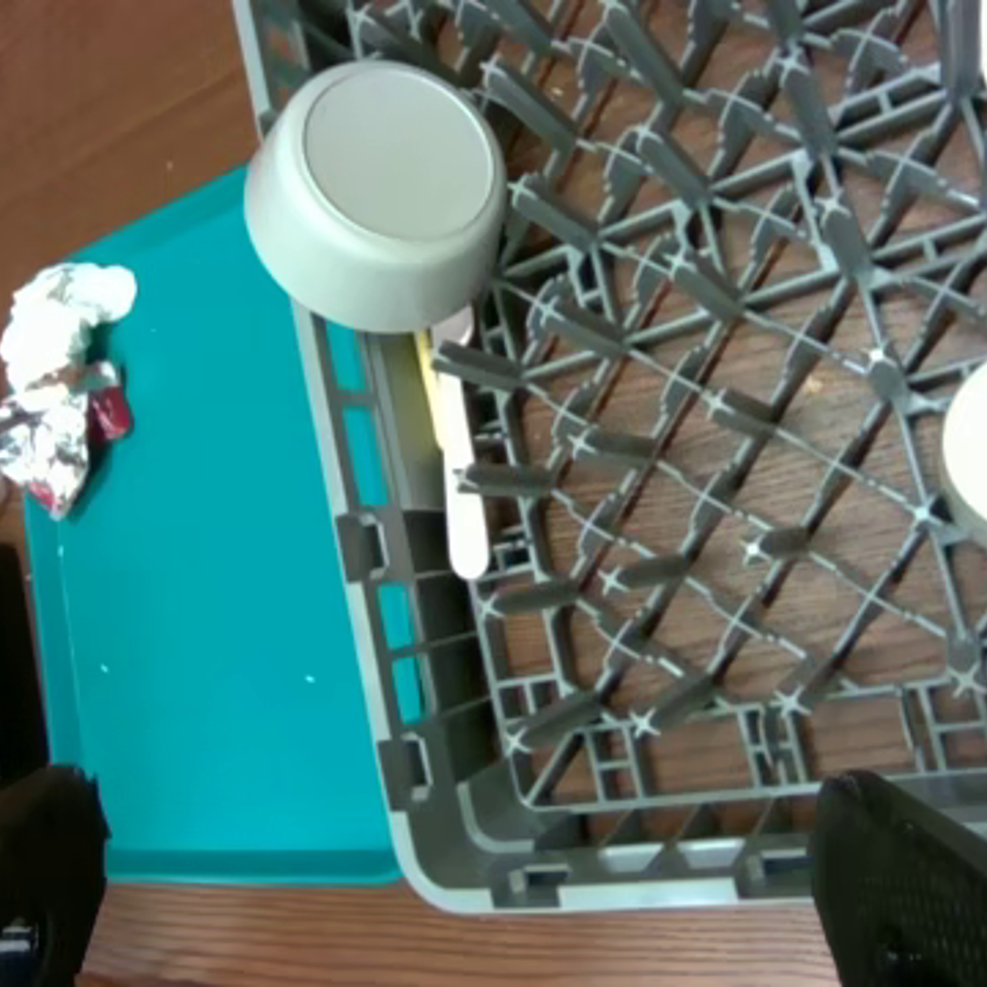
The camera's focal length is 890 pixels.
(1) How far should I advance the hand so its fingertips are level with the small white cup at column 374, row 193? No need to be exact.
Solution: Measured along the approach axis, the fingertips are short of the small white cup at column 374, row 193 by 305 mm.
(2) How far across, left or right, is the small white cup at column 374, row 193 from the jaws? No need to be exact.
Solution: The side-to-side move that centers the gripper on the small white cup at column 374, row 193 is 35 mm to the left.
(3) What's the tool-frame vertical offset between the gripper's line and the small white cup at column 374, row 193? No need to be exact.
Solution: The gripper's vertical error to the small white cup at column 374, row 193, expressed in its own frame, is 31 mm up.
